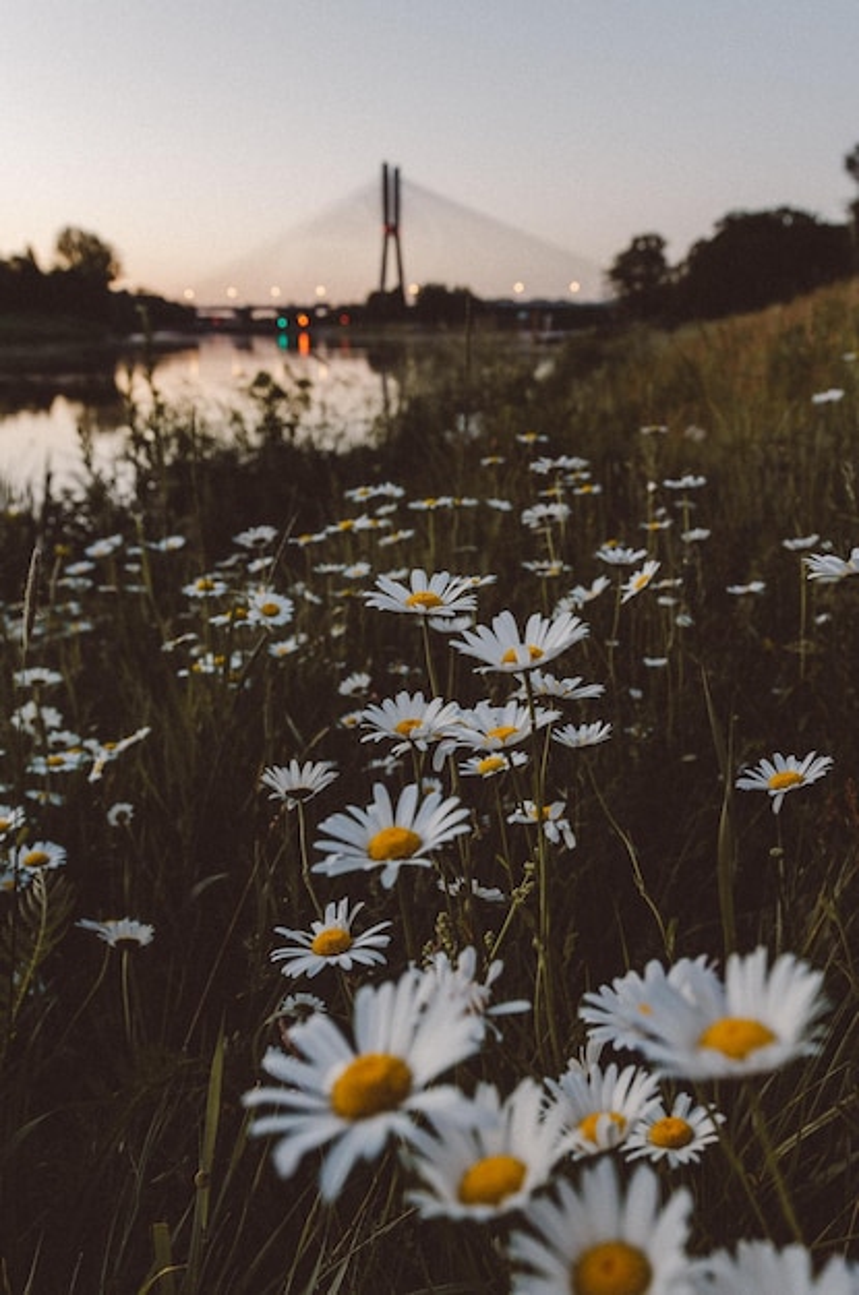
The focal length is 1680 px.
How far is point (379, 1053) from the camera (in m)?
0.336
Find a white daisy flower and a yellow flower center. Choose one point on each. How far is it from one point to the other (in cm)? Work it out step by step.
White daisy flower: at (365, 1076), depth ~ 32.8 cm
Yellow flower center: at (371, 1087), depth ~ 32.6 cm
Gap in the image plane ~ 0.2 cm
Depth gap = 32.8 - 32.6 = 0.2 cm
Distance = sqrt(gap in the image plane**2 + depth gap**2) = sqrt(0.2**2 + 0.2**2) = 0.3 cm
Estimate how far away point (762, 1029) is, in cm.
31.7
